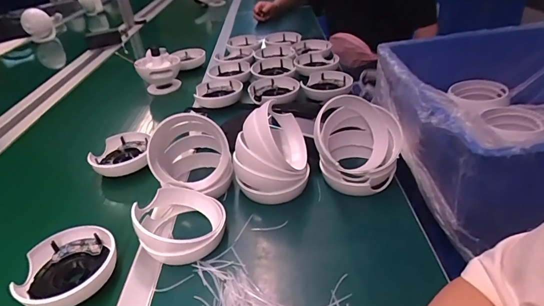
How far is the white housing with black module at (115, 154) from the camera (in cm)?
66.0
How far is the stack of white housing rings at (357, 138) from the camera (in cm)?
54.9
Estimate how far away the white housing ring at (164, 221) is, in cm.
49.3
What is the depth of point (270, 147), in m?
0.504
